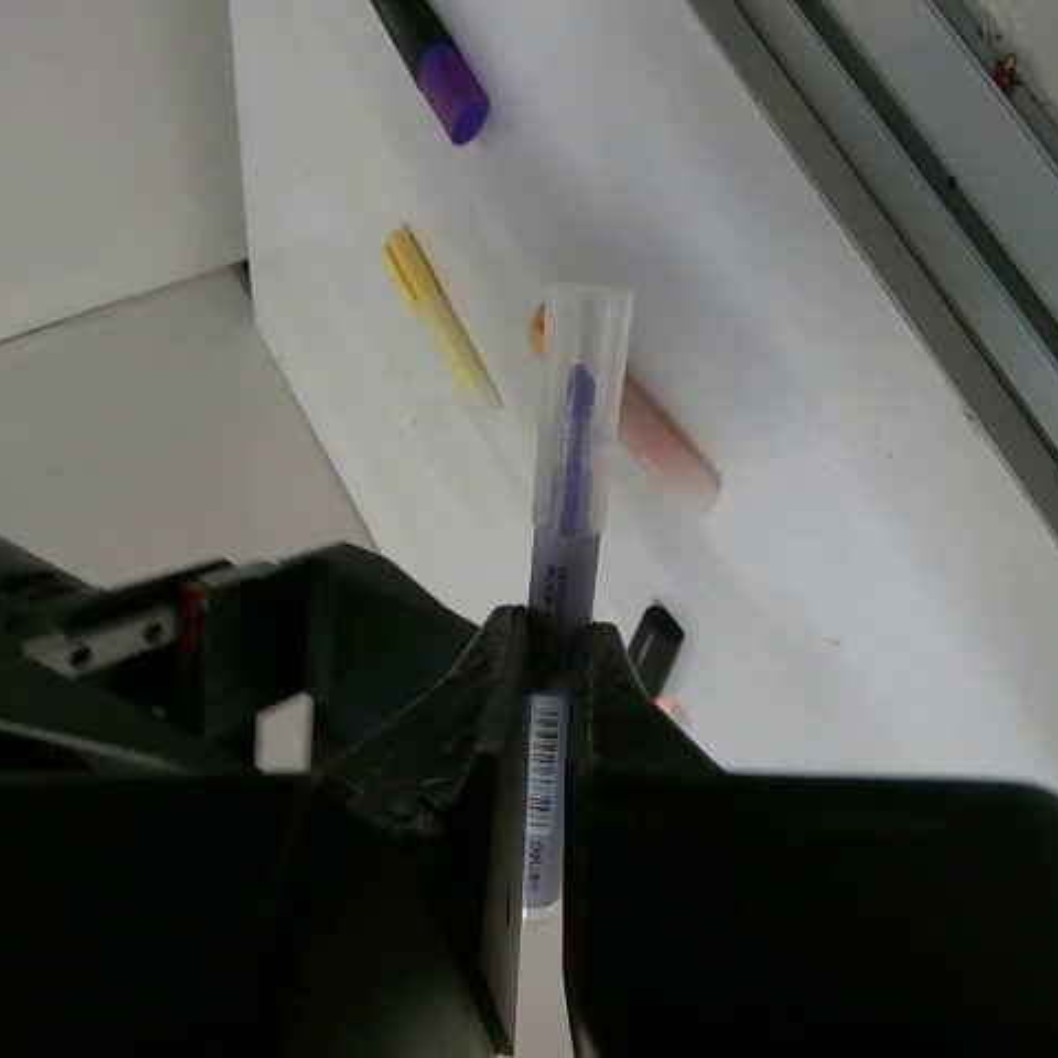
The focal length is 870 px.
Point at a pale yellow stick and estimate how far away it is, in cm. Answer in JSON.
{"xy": [441, 316], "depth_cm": 48.0}
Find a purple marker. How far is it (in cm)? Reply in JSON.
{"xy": [444, 67], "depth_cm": 35.7}
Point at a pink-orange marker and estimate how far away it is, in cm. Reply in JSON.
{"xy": [649, 433], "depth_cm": 35.1}
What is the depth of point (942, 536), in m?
0.26
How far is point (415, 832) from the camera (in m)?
0.04
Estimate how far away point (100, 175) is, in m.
0.72
